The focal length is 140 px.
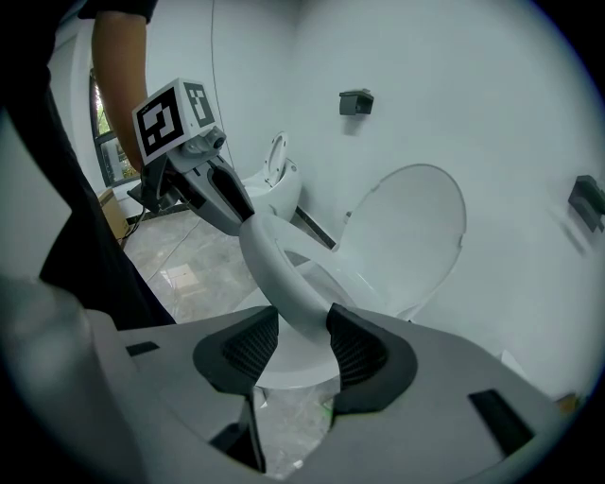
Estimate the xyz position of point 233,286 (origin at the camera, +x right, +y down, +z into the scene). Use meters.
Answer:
(-0.453, 0.307, 0.842)

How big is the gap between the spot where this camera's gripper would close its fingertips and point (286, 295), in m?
0.012

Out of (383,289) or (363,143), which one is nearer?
(383,289)

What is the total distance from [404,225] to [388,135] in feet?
1.736

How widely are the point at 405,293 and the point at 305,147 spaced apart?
1.288m

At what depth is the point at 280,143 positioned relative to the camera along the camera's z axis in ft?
3.186

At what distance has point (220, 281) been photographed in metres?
0.857

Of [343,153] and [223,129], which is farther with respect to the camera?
[223,129]

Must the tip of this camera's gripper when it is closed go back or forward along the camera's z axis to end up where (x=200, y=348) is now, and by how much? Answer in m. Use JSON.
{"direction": "back", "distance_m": 0.065}

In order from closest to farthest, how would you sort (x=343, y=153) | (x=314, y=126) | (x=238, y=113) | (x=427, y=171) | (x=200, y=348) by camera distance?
(x=200, y=348)
(x=427, y=171)
(x=343, y=153)
(x=314, y=126)
(x=238, y=113)

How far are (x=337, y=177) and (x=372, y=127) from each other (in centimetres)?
40.3

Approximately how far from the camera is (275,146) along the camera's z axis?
40.63 inches

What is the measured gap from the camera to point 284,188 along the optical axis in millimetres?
1015

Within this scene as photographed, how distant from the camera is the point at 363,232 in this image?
1.537 ft

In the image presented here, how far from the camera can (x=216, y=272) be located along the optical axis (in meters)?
0.898

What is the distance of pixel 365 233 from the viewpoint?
0.464 metres

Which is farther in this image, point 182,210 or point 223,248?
point 182,210

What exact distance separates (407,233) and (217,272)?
1.073m

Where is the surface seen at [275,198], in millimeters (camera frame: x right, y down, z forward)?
(-207, -291, 1018)

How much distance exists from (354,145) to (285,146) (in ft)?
1.473

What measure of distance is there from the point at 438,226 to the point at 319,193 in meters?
0.972

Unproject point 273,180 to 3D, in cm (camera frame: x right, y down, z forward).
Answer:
(-22.7, -44.1, 102.3)

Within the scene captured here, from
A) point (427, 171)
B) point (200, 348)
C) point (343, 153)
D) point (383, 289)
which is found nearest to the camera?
point (200, 348)

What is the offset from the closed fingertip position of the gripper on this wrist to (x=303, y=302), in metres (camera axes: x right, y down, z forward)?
(0.007, -0.006, -0.004)

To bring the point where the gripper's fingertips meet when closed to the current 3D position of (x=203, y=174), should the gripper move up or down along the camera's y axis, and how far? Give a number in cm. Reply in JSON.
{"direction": "up", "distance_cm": 12.7}

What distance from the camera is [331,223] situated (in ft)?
3.743

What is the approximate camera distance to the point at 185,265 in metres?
0.897
